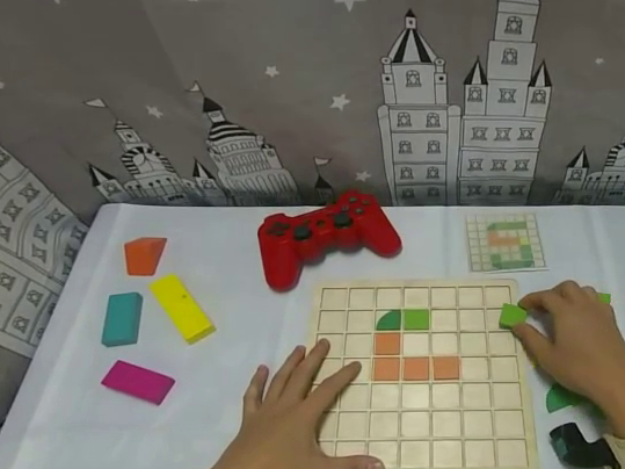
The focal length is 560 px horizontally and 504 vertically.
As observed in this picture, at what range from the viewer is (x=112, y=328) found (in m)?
0.629

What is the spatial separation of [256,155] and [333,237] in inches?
5.39

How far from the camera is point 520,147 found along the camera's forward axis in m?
0.638

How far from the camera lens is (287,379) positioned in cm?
54.2

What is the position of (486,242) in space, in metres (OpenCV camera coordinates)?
(0.201, 0.009, 0.627)

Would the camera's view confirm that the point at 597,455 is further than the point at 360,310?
No

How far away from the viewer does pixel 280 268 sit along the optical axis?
2.021ft

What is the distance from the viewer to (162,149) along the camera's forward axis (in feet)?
2.252

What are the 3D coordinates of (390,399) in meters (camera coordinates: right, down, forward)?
(0.075, 0.177, 0.531)

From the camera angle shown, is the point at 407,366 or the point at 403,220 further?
the point at 403,220

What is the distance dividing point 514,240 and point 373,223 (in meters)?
0.167

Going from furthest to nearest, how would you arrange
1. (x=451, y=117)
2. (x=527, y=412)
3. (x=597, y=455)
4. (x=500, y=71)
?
(x=451, y=117)
(x=500, y=71)
(x=527, y=412)
(x=597, y=455)

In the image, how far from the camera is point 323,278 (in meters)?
0.629

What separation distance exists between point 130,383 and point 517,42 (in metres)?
0.525

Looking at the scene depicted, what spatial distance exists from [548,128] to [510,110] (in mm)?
56

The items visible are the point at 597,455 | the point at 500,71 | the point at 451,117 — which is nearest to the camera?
the point at 597,455

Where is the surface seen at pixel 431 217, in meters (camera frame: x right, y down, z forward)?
(0.143, -0.024, 0.667)

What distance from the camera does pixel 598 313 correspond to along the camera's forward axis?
483 mm

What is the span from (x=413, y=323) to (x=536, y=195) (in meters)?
0.279

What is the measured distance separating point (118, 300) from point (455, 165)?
1.354 feet

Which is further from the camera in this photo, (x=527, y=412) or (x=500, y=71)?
(x=500, y=71)

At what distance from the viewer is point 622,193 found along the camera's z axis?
67.3cm

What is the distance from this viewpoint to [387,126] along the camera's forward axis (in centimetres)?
63.3
